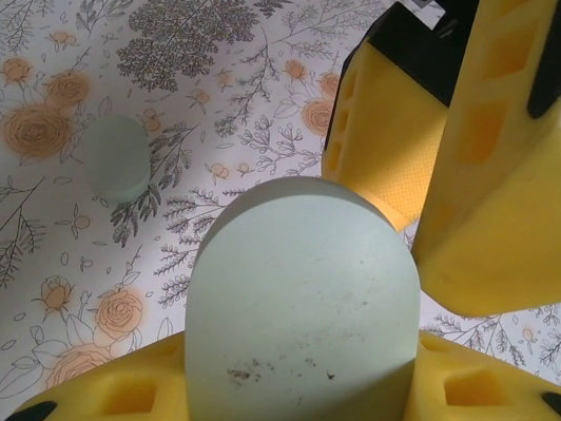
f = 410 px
please estimate depth for the spot at pixel column 30, row 179
Roughly is fine. Say it as you would aloud.
twenty-seven centimetres

Estimate the distance from the camera to the charging case seen at column 302, row 306. Roughly is fine. Say it as you would aloud.
six centimetres

does the flowered table seen at column 43, row 295 sit closer to the lens than the spot at pixel column 429, row 155 does
no

